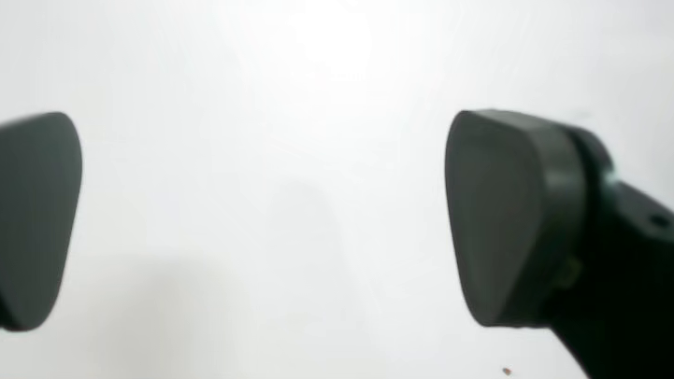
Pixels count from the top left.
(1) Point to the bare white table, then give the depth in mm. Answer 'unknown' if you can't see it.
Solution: [266, 21], 236 mm
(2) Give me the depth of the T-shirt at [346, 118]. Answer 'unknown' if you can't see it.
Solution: unknown
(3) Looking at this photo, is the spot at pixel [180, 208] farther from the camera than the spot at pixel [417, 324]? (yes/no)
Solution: Yes.
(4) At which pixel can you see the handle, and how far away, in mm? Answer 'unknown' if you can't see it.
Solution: unknown
